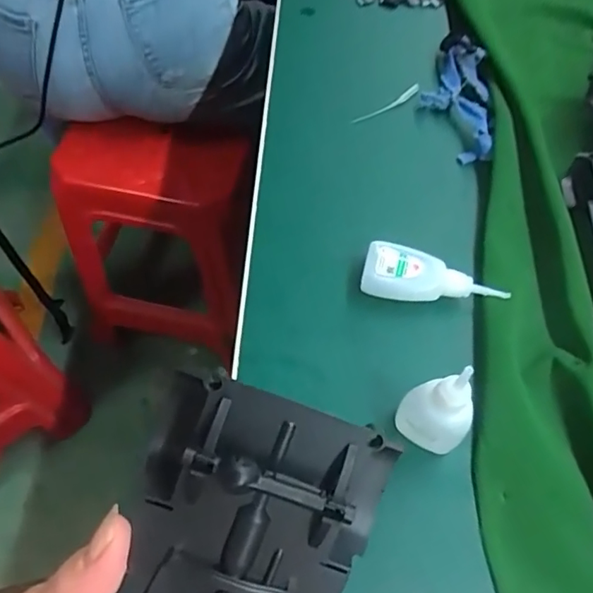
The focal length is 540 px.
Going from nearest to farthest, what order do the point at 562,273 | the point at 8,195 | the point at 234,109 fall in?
the point at 562,273
the point at 234,109
the point at 8,195

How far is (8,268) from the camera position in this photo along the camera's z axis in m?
1.305

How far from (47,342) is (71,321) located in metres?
0.064

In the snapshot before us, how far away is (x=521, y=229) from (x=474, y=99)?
12.8cm

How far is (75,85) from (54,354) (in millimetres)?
621

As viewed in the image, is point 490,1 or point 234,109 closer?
point 490,1

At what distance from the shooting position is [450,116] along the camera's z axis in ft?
1.389

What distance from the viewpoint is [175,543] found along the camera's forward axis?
0.551 ft

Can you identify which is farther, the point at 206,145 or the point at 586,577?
the point at 206,145

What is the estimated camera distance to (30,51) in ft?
2.103

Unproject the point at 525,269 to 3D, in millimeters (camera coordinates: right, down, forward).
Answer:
(145, -17, 341)

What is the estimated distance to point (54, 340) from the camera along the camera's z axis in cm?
111.1

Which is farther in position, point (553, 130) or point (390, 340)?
point (553, 130)

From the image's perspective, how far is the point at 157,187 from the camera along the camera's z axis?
767 millimetres

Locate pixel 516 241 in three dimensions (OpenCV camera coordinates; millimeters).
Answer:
(143, -36, 350)

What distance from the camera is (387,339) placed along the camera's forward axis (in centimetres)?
33.7

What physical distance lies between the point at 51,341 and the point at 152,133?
56.0 cm

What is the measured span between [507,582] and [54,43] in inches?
26.88

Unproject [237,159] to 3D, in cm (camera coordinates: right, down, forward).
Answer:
(-8.1, -18.8, 73.5)

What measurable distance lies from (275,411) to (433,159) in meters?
0.338

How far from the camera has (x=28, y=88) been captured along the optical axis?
2.303 ft

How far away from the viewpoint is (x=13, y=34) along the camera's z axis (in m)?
0.632

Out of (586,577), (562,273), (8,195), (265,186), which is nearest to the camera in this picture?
(586,577)
